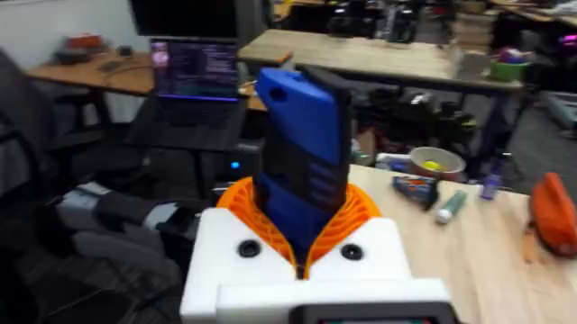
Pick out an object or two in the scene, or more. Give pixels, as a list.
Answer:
- blue screwdriver (302,153)

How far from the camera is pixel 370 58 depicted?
90.50 inches

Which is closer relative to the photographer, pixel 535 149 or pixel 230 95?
pixel 230 95

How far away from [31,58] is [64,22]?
31.6 cm

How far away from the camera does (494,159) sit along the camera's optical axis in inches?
88.33

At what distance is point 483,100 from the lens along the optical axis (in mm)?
3722

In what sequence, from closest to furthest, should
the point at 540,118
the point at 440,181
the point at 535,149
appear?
the point at 440,181 → the point at 535,149 → the point at 540,118

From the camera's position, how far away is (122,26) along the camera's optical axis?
2.382 metres

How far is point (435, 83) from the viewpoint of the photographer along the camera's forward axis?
2014mm

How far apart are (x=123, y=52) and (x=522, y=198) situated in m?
2.169

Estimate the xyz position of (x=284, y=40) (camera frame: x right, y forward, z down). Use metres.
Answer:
(-0.063, 2.637, -0.938)

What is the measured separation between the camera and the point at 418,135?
2597mm

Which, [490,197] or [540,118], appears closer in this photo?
[490,197]

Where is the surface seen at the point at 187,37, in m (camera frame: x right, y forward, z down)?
(-0.604, 1.908, -0.694)

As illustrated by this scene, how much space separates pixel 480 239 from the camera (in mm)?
734

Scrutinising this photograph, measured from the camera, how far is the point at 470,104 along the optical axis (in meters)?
3.598

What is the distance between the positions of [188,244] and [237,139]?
67.3 cm

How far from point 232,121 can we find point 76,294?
45.49 inches
